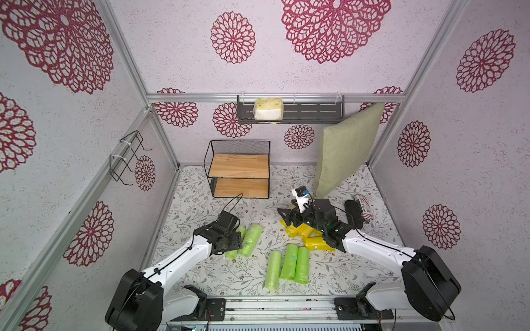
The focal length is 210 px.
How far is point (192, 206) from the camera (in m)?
1.050
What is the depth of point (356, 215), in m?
0.995
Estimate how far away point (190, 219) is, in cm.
100.6
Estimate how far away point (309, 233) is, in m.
0.911
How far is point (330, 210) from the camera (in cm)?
63.1
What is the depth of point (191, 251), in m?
0.534
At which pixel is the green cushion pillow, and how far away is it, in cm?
(347, 143), 85.9 cm
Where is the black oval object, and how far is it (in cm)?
(355, 206), 102.4 cm
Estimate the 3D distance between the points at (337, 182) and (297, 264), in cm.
43.4
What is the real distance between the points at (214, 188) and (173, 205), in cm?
22.4
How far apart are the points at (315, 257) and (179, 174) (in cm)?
88.3
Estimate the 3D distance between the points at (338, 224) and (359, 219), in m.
0.351
